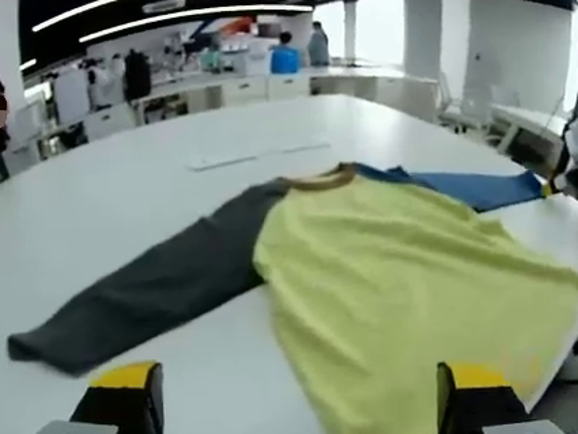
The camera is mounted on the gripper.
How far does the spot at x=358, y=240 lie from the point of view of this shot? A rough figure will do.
The spot at x=358, y=240 sits about 12 in away.
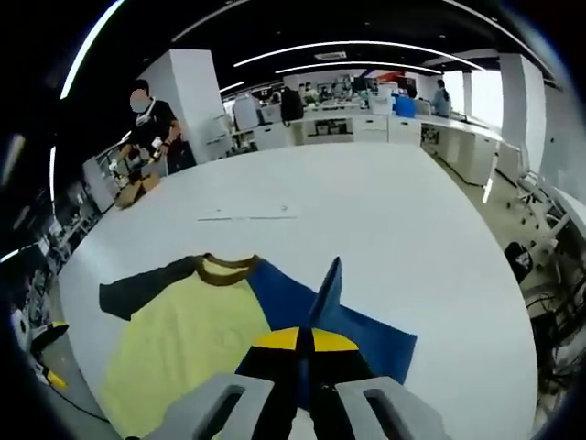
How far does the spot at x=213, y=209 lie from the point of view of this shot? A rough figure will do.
The spot at x=213, y=209 sits about 21 in away.
